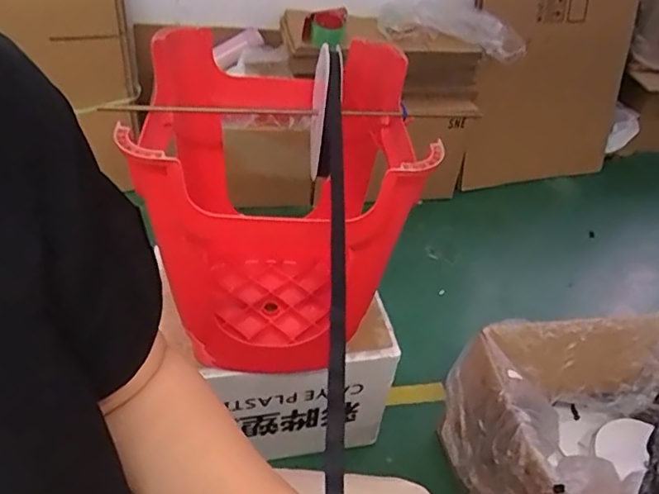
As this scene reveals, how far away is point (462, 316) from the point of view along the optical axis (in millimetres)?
1560

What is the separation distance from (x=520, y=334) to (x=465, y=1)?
1097mm

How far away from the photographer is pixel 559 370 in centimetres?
107.1

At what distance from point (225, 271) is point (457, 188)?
111.6cm

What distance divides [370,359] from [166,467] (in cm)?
67.1

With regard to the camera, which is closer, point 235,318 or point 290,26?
point 235,318

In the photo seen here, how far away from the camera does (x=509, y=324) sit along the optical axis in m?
1.052

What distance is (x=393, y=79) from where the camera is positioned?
845 mm

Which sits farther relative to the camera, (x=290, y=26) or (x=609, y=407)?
(x=290, y=26)

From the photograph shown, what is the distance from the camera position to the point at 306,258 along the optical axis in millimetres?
1131

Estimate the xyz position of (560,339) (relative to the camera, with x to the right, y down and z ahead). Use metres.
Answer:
(0.428, 0.171, 1.056)

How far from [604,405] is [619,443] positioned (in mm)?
79

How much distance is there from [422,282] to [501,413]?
2.261 feet

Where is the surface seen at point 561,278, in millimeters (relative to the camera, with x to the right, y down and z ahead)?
(699, 96, 1716)

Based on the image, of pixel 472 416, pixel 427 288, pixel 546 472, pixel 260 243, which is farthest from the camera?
pixel 427 288

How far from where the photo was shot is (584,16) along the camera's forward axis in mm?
1701

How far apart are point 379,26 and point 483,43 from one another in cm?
30.9

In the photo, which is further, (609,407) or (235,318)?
(609,407)

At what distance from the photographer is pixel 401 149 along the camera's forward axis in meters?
0.880

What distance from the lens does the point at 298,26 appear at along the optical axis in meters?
1.582

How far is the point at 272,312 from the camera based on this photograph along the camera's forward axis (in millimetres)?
1025

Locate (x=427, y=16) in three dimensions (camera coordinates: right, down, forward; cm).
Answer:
(29.4, -68.8, 169.9)

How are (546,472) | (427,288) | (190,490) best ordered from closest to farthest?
1. (190,490)
2. (546,472)
3. (427,288)
